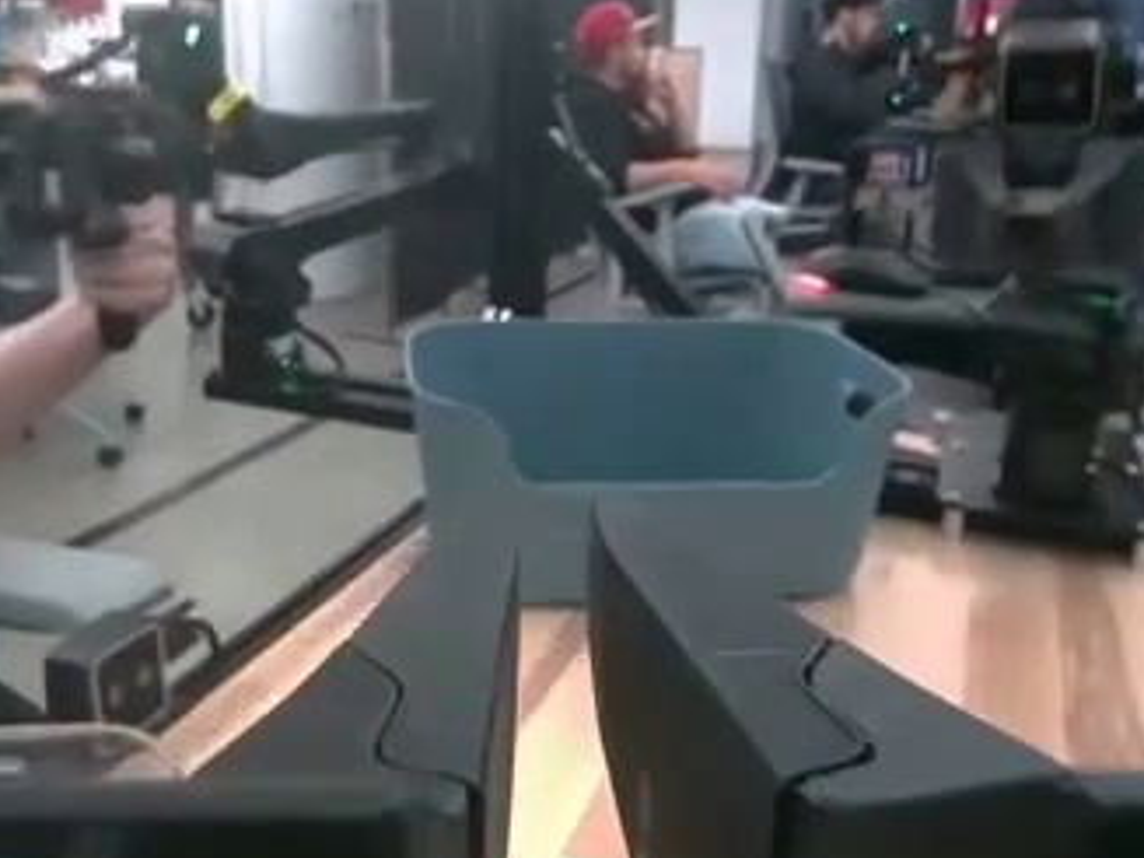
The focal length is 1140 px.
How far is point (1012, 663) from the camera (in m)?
0.568
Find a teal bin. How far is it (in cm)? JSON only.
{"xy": [704, 425], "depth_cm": 75.9}
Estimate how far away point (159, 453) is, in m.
3.338
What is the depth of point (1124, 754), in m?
0.495
